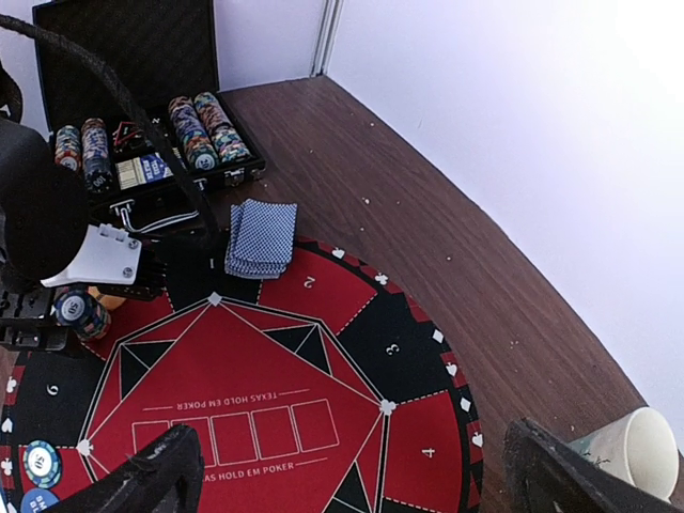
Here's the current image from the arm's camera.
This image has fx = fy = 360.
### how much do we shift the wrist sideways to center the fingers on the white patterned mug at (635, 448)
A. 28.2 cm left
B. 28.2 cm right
B. 28.2 cm right

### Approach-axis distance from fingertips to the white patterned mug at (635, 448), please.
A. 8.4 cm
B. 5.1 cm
A. 8.4 cm

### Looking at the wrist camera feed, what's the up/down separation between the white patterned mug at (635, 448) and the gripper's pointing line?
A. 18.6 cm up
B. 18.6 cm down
B. 18.6 cm down

